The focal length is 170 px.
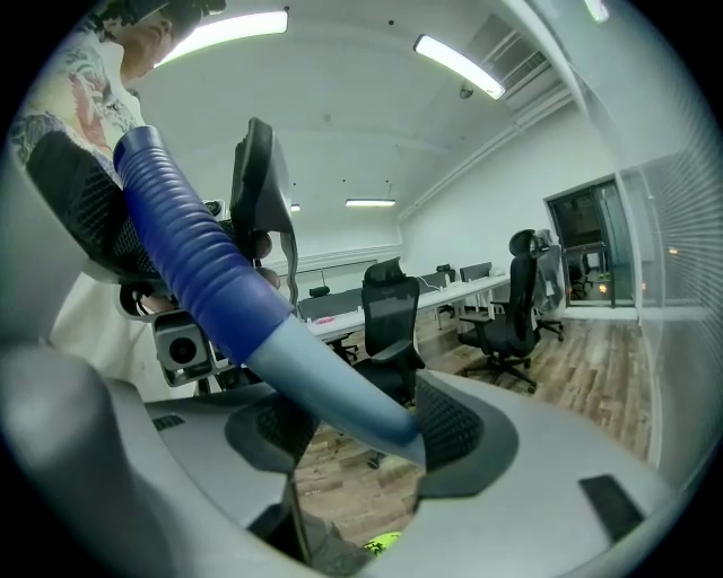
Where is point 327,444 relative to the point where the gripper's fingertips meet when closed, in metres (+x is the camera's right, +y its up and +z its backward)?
(-0.293, -1.220, -0.980)

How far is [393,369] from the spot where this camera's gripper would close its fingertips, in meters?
1.253

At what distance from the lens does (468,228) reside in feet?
11.362

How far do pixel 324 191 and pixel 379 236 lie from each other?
2.321 metres

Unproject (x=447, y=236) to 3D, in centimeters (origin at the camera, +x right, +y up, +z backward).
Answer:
(217.7, 133.7, -408.3)

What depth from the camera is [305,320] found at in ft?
6.179

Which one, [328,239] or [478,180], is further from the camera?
[328,239]

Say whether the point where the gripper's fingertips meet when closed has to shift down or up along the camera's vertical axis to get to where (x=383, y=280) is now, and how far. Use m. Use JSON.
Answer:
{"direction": "up", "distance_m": 0.114}

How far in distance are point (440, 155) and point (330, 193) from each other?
304.4cm

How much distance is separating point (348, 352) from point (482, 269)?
298.7 cm

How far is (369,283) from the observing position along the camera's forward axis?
59.33 inches

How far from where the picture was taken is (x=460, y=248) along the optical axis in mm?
3807

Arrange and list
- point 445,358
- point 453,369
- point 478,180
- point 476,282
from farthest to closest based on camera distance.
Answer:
1. point 478,180
2. point 476,282
3. point 445,358
4. point 453,369

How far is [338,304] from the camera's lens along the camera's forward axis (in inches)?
82.42

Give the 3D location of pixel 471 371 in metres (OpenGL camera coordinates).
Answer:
(1.227, -0.960, -1.648)

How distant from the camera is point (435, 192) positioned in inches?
156.64

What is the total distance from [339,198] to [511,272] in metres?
4.926

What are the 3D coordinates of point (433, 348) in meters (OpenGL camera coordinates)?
(1.134, -0.990, -2.606)

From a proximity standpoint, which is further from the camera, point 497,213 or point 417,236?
point 417,236

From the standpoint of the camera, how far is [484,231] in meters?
3.112

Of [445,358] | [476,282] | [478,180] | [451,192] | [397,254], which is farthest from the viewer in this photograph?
[397,254]

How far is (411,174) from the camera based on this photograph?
4.059 meters

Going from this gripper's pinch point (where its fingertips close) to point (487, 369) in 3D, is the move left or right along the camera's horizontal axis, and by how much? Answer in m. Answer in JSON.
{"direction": "right", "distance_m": 1.296}

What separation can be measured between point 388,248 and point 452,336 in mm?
3802

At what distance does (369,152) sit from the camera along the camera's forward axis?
3131mm

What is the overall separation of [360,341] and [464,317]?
266.5 cm

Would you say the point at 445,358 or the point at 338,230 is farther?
the point at 338,230
